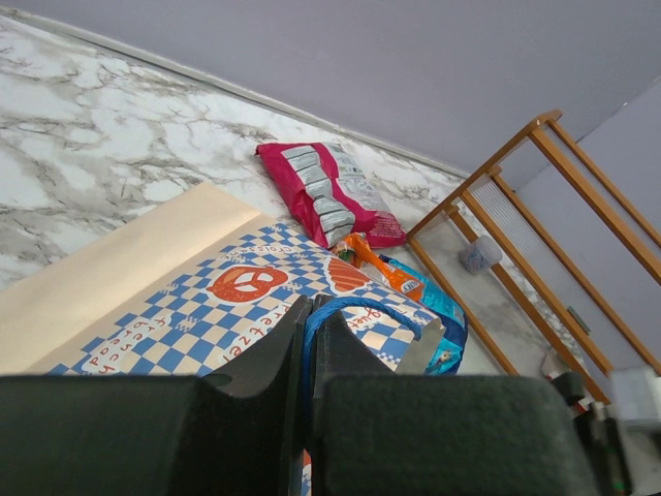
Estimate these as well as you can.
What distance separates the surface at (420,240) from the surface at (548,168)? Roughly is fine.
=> about 51 cm
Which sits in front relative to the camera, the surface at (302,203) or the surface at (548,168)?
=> the surface at (302,203)
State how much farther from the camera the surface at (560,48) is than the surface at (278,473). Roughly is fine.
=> about 69 cm
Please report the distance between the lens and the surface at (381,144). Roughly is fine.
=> about 88 cm
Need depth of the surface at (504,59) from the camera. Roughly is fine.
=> about 76 cm
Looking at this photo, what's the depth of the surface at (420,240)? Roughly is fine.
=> about 77 cm
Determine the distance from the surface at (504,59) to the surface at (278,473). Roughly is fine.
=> about 87 cm
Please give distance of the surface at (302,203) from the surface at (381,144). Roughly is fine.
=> about 34 cm
